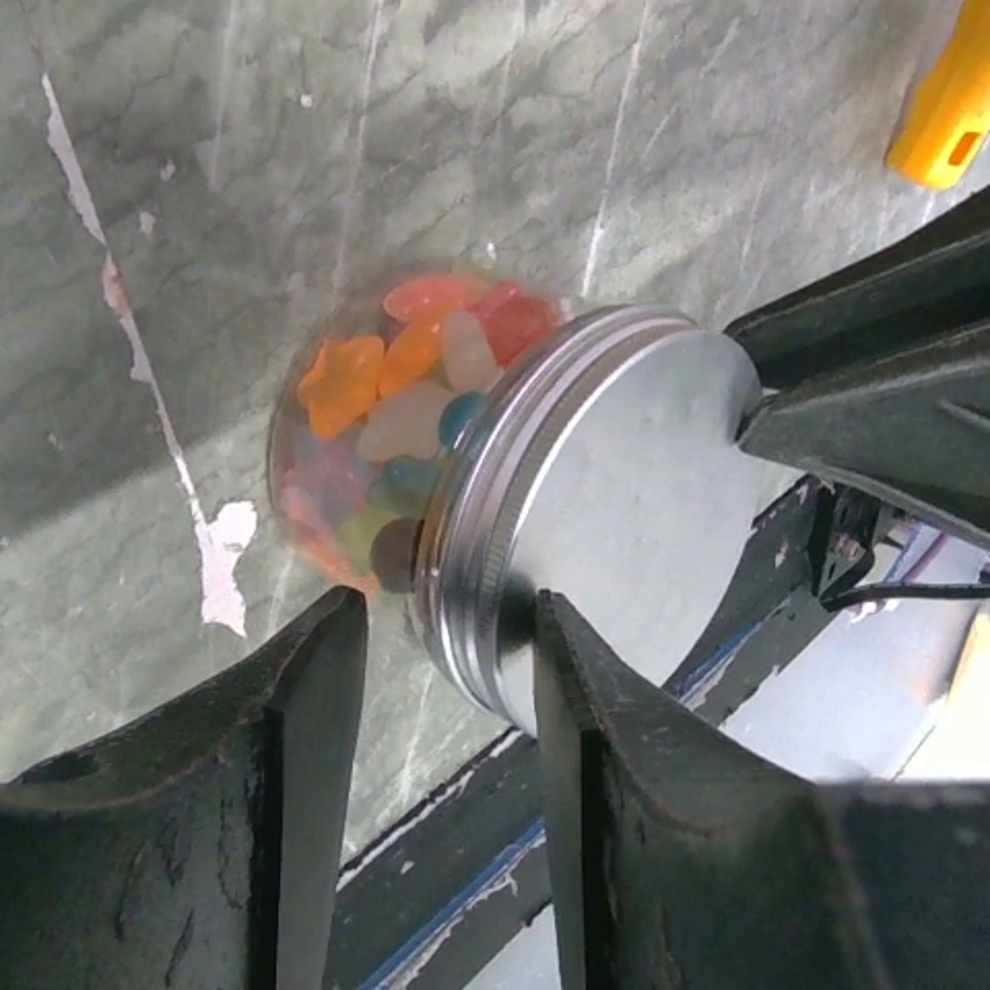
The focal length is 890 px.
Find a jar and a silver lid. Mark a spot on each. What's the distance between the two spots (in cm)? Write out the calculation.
Jar: pixel (506, 458), depth ≈ 14.0 cm
Silver lid: pixel (603, 485), depth ≈ 15.0 cm
Difference in the image plane ≈ 1.7 cm
Depth difference = 15.0 − 14.0 = 1.0 cm
Total distance = √(difference in the image plane² + depth difference²) = √(1.7² + 1.0²) = 2.0 cm
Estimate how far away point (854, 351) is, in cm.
18.9
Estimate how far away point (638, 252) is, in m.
0.241
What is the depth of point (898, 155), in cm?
31.5
